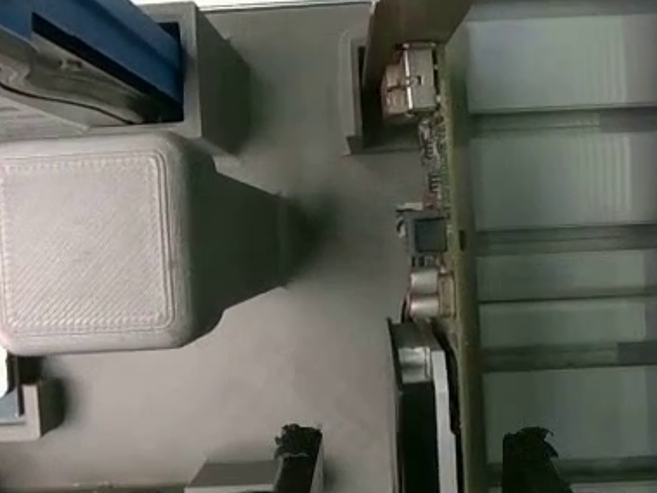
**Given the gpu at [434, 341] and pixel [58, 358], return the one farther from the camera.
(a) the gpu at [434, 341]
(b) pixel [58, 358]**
(b)

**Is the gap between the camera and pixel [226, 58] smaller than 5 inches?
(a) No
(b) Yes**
(a)

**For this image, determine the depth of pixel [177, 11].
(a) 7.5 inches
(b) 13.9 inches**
(a)

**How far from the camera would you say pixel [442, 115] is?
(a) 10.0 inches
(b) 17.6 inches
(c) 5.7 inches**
(c)

